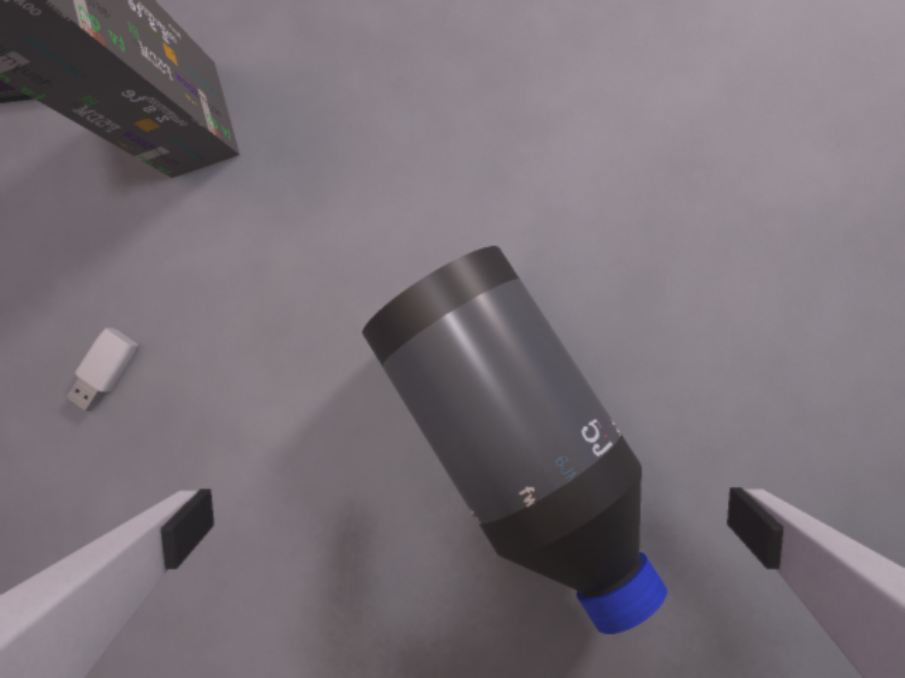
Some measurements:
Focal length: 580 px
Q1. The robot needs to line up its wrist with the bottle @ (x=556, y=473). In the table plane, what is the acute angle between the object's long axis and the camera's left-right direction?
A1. 58°

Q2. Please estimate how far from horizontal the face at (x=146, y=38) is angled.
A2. 90°

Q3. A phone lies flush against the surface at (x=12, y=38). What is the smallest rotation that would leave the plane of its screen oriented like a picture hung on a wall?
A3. 0°

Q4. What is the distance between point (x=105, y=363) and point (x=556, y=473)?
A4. 0.21 m

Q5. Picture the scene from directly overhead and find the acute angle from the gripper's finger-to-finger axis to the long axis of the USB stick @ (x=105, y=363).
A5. 57°

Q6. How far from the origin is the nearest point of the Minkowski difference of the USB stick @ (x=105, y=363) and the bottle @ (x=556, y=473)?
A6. 0.12 m

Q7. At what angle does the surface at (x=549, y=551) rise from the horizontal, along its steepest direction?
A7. 40°

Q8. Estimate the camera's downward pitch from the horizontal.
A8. 83°

